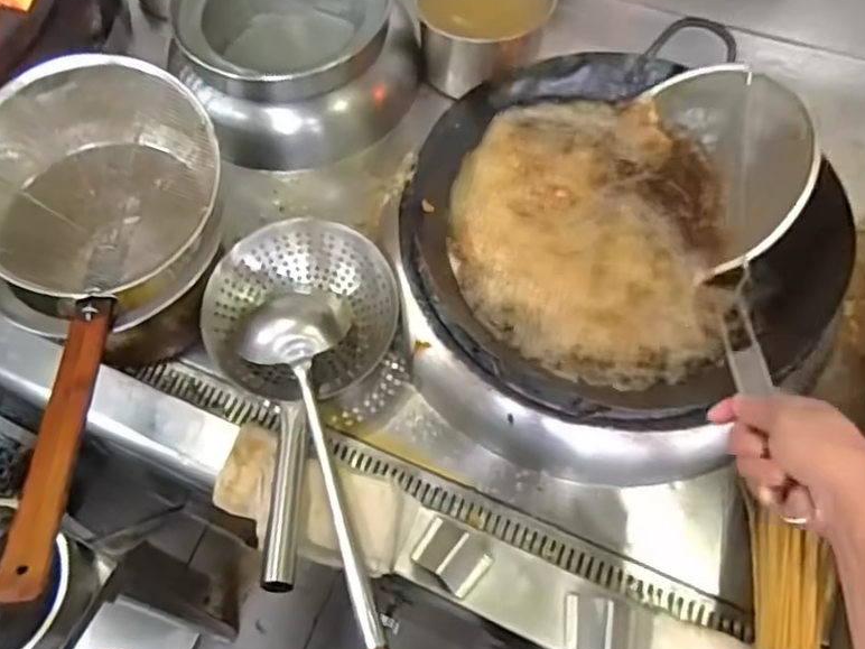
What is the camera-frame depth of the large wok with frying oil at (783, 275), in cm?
74.8
